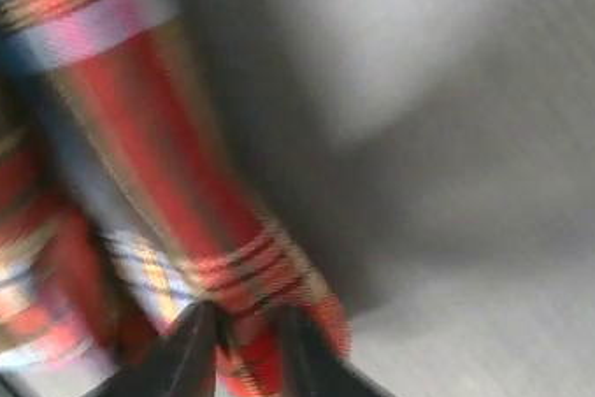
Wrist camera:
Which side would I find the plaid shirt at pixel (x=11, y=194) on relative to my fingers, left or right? left
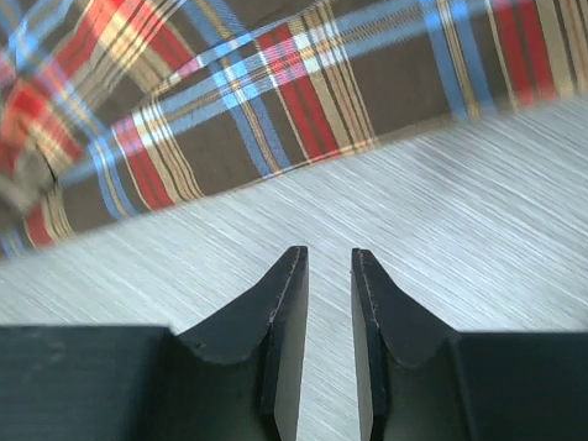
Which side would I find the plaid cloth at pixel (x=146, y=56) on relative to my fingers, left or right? left
